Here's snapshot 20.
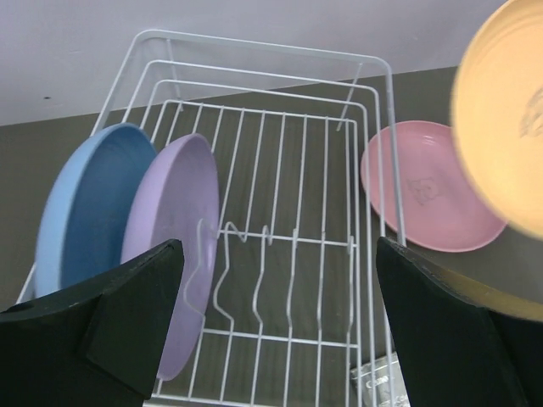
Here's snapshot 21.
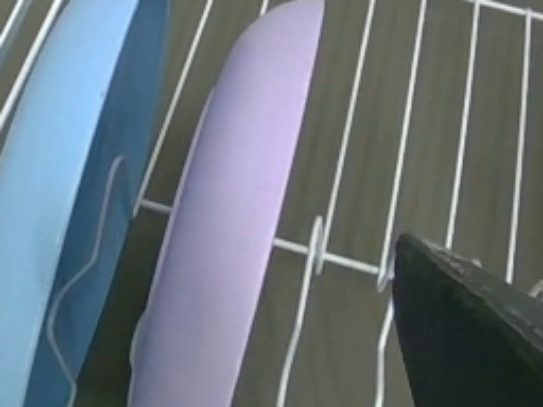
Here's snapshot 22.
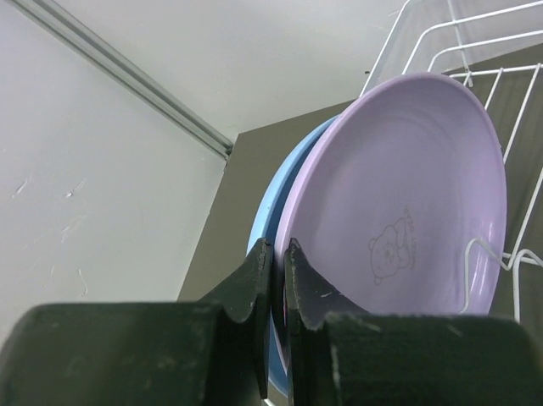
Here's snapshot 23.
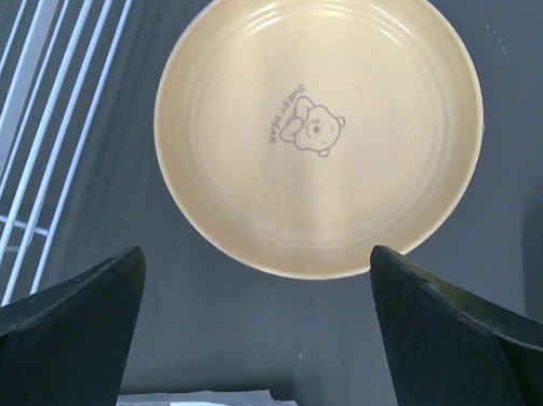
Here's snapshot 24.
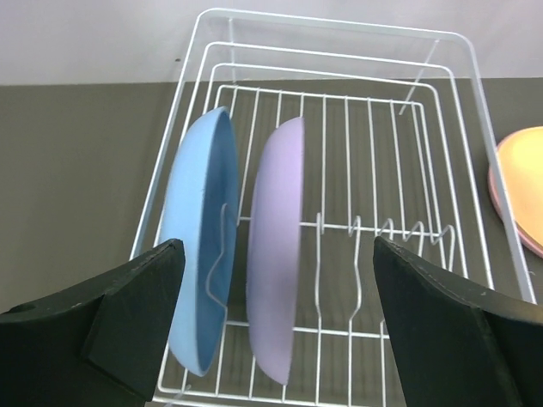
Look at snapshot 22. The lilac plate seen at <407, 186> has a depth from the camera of 184 millimeters.
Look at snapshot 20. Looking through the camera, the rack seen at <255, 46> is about 437 millimeters away.
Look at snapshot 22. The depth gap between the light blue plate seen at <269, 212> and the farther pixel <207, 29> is 297 millimeters.
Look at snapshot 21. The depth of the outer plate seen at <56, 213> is 208 millimeters.
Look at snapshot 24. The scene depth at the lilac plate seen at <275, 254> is 177 millimeters.
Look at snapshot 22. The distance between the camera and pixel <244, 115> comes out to 596 millimeters.
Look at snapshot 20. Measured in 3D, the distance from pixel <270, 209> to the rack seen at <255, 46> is 217 millimeters.
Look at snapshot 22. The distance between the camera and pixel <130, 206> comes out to 555 millimeters.
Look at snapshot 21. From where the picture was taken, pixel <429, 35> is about 507 millimeters away.
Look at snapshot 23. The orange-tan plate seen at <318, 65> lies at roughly 284 millimeters from the camera.
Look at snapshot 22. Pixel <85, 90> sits 508 millimeters from the camera.
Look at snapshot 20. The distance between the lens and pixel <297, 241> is 404 millimeters.
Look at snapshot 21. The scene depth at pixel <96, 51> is 226 millimeters.
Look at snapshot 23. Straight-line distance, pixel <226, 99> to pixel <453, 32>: 146 millimeters.
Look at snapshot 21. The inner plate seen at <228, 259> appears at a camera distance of 219 millimeters.
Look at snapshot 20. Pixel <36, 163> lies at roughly 429 millimeters from the camera.
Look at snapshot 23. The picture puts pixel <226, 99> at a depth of 286 millimeters.
